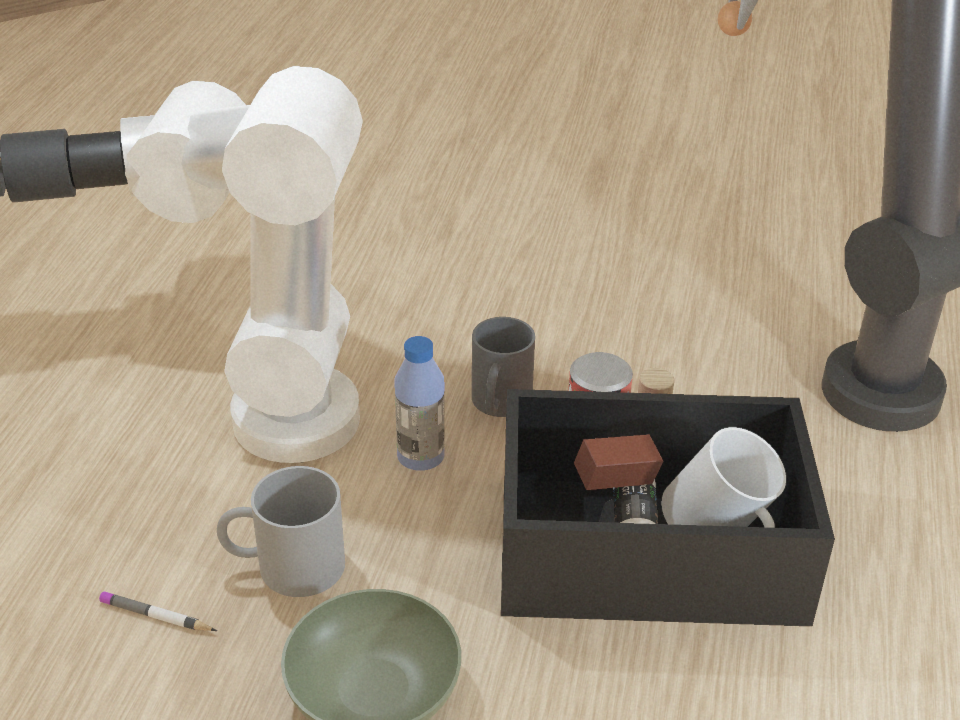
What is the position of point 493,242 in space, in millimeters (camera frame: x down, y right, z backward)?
(-160, 18, -1780)

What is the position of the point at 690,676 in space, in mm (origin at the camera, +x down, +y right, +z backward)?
(293, 195, -1206)

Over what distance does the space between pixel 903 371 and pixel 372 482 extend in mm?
603

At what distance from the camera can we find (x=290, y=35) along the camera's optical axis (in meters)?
2.296

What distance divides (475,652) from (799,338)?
636 mm

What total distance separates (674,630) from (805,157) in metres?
0.971

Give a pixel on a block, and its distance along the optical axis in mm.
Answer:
(618, 462), 1276 mm

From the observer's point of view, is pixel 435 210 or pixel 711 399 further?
pixel 435 210

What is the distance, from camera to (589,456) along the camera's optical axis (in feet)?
4.196

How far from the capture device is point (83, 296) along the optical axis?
1.668 metres

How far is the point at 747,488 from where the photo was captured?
1.323 meters

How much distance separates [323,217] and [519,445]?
1.037 ft

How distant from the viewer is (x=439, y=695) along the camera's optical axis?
3.816 ft

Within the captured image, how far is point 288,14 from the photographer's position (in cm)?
236.7

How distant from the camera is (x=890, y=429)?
147.4 cm

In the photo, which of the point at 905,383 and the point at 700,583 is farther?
the point at 905,383

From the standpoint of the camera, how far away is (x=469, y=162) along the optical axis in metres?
1.951

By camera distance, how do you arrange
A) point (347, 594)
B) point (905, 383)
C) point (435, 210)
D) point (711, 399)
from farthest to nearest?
point (435, 210)
point (905, 383)
point (711, 399)
point (347, 594)
